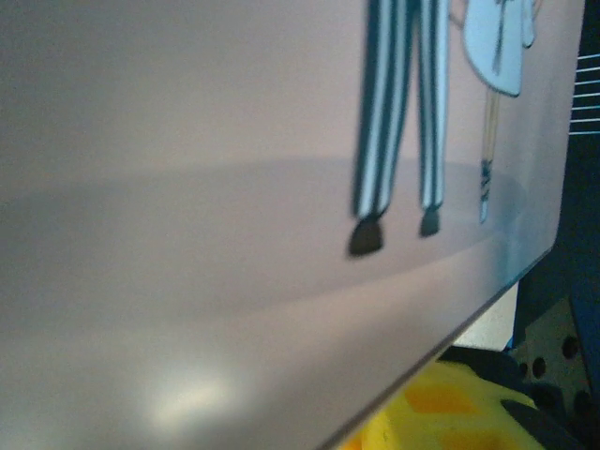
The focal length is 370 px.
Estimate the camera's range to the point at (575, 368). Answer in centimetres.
about 8.8 cm

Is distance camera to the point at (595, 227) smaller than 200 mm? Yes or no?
no

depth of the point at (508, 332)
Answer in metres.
about 0.551 m

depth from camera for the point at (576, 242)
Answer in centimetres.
about 56.5 cm

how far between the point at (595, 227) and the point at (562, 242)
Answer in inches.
about 1.9 in

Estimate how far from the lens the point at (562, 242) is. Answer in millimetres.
about 577 mm

